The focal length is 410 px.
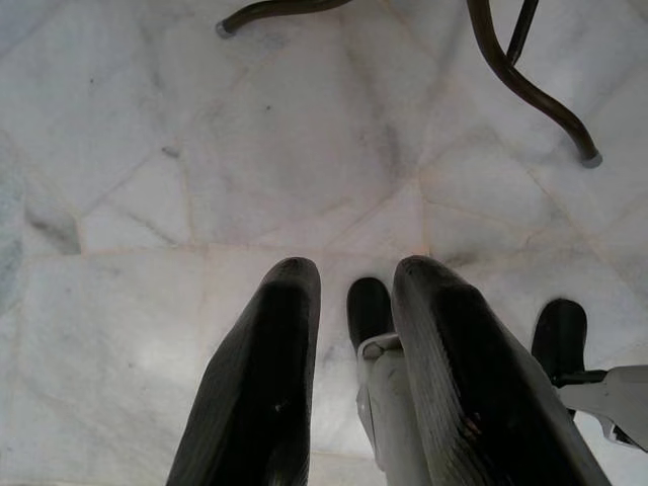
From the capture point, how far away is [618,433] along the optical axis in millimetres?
441

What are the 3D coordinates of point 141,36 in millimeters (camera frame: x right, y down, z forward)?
(-317, -355, 697)

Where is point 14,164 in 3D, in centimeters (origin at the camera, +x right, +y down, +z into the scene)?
(-53.3, -13.6, 69.6)

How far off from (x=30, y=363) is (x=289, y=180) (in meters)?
0.53

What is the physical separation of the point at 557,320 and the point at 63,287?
0.79 m

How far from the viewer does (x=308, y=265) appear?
4.09 inches

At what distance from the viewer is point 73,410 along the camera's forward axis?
670 millimetres

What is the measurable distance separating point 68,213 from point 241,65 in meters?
0.38

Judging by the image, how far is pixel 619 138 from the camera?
2.102ft

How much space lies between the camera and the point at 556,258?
25.10 inches

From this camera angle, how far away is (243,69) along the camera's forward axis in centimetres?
67.9

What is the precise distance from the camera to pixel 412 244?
0.65m

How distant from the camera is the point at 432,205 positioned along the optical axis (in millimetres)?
651

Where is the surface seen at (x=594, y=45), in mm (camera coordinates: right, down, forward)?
(430, -318, 650)

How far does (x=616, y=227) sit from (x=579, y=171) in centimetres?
10.3

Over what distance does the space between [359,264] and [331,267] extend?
4.5 cm

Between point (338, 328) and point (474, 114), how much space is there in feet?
1.33

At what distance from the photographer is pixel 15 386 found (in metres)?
0.68
